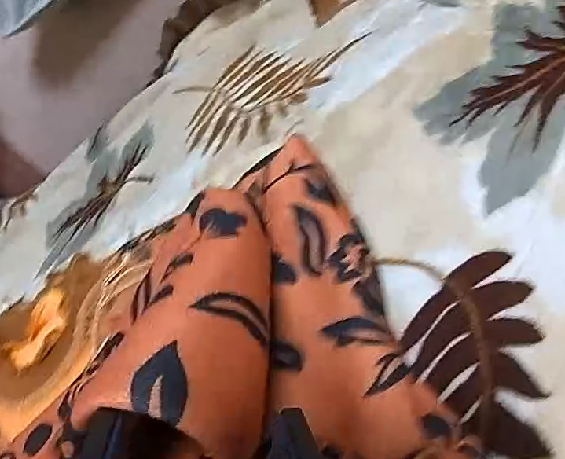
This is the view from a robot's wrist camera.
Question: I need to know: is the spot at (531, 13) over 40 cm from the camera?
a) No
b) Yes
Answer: a)

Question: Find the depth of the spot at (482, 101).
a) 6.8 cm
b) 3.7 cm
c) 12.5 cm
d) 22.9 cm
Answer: d)

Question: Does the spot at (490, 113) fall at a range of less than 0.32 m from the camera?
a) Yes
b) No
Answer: a)

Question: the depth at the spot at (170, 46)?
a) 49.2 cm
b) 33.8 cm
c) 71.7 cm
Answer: a)

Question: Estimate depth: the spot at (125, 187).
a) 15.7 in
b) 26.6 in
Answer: a)

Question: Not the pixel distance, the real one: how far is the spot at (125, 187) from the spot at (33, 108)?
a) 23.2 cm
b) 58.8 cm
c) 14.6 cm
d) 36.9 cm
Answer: a)

